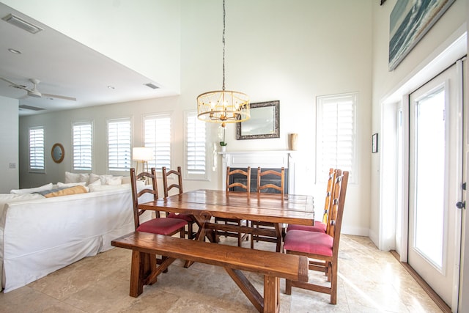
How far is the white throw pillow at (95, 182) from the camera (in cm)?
316.2
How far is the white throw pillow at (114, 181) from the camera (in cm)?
388.4
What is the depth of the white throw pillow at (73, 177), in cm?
478.1
